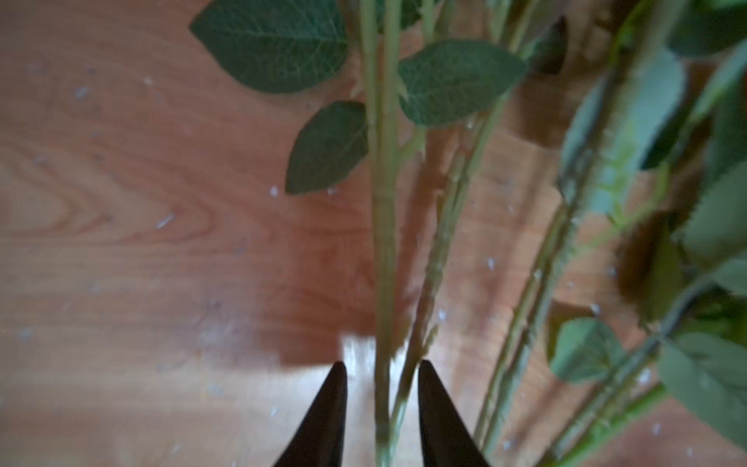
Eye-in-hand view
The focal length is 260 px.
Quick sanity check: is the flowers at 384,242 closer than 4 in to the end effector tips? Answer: Yep
